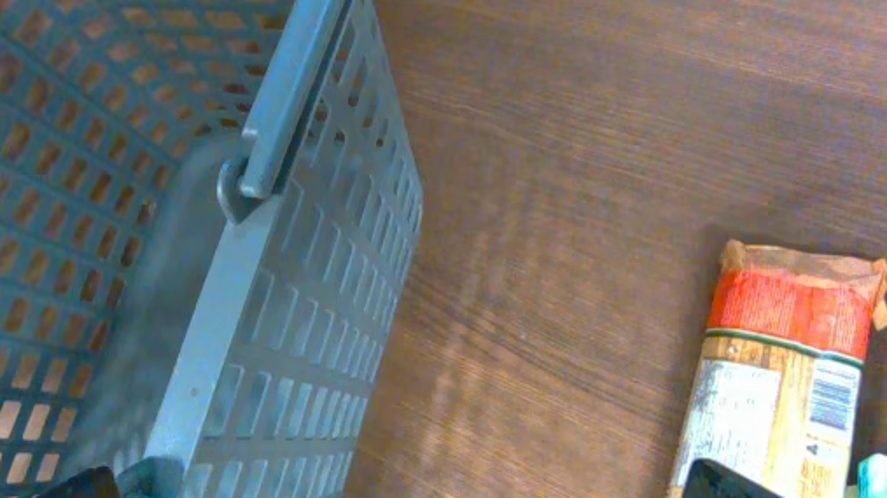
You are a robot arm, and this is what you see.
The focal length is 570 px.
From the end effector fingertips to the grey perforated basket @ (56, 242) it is 38.9 centimetres.
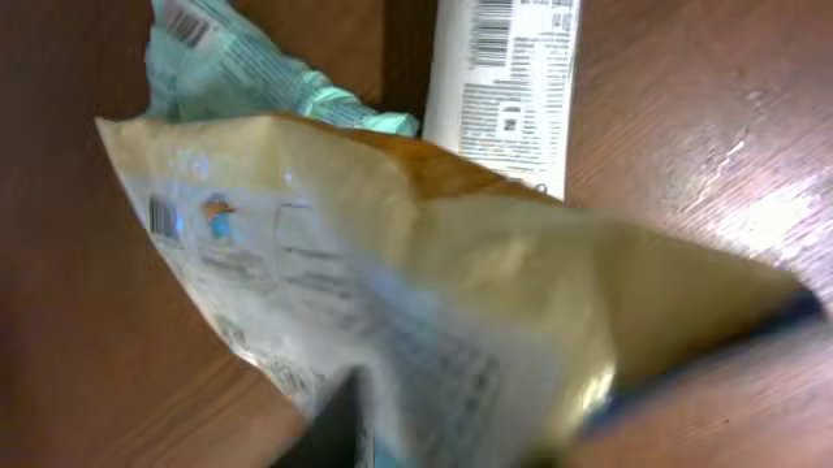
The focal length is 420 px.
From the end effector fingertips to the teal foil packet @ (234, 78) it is 15.3 centimetres.
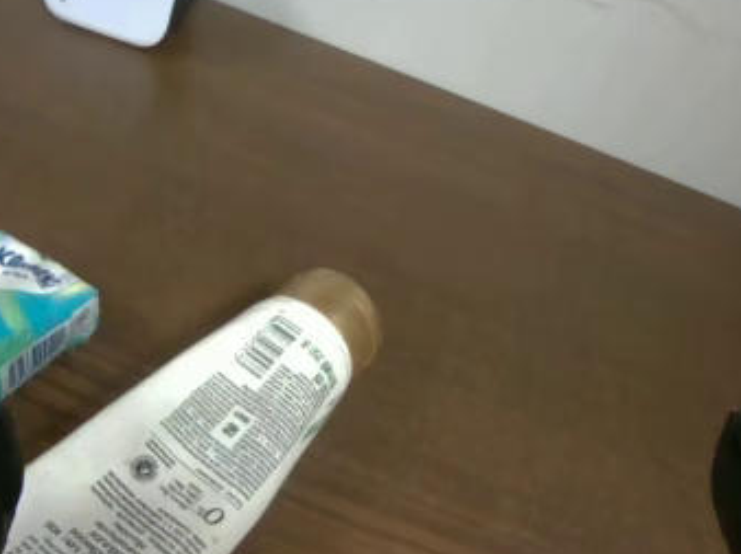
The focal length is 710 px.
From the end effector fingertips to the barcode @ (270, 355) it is 16.3 centimetres.
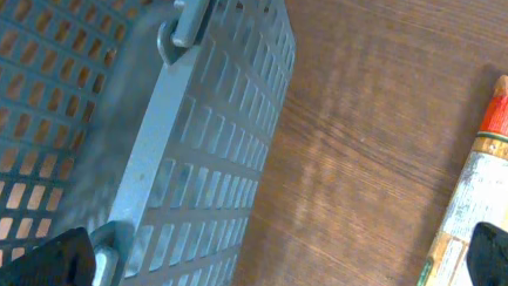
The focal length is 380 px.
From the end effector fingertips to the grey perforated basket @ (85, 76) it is 43.0 centimetres.
